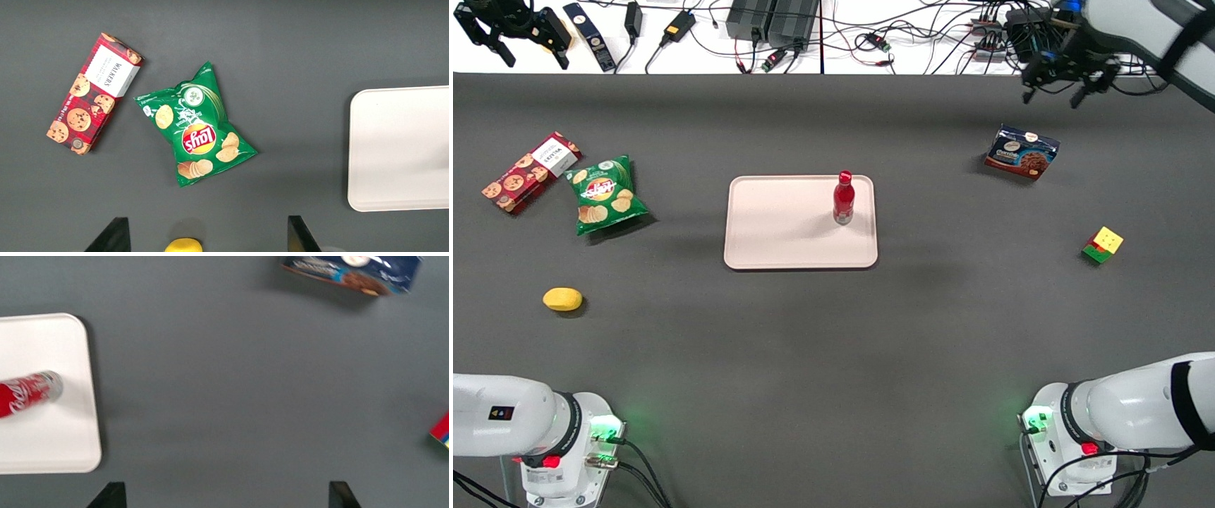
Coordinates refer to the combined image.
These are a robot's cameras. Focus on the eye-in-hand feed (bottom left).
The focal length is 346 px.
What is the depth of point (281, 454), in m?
0.563
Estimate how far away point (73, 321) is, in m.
0.555
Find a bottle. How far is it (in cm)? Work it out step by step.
Pixel: (5, 398)
Endpoints: (3, 380), (11, 414)
Apparent size = √((11 − 3)² + (414 − 380)²) = 35 px
True size ≈ 4.8 cm
Depth = focal length × true size / apparent size = 346 × 4.8 / 35 = 47.5 cm
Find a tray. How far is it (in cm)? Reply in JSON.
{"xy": [53, 441], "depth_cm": 58.9}
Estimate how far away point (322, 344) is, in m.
0.534
